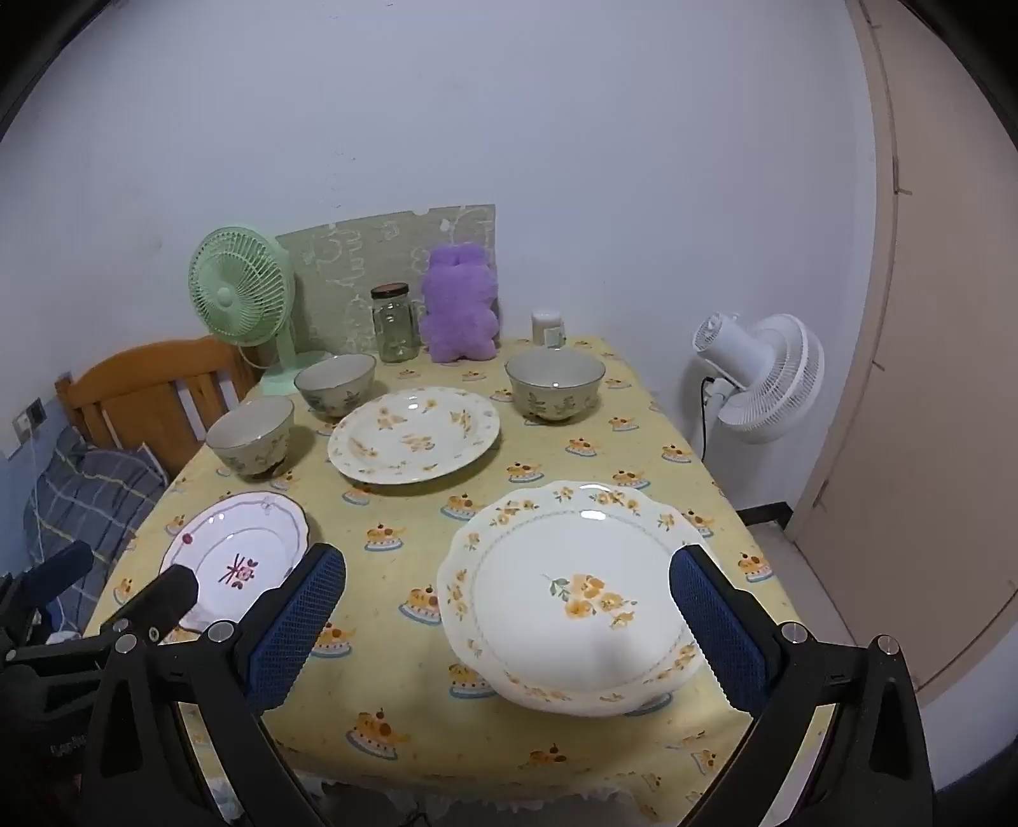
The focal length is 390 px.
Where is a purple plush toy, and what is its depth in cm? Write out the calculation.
Location: (457, 285)
Edge pixels: (425, 304), (493, 301)
Span in the image = √((493 - 425)² + (304 - 301)²) = 68 px
Physical span ≈ 12.3 cm
Depth = focal length × physical span / span in the image = 390 × 12.3 / 68 = 70.5 cm
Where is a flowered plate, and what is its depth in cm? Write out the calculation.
Location: (415, 434)
Edge pixels: (327, 453), (498, 418)
Span in the image = √((498 - 327)² + (453 - 418)²) = 175 px
Physical span ≈ 20.4 cm
Depth = focal length × physical span / span in the image = 390 × 20.4 / 175 = 45.5 cm
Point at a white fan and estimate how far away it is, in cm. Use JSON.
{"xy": [768, 366], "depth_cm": 63.4}
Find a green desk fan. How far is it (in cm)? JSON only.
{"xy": [242, 288], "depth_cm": 47.6}
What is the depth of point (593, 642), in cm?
24.9
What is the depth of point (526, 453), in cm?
45.7
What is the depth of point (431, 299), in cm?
66.9
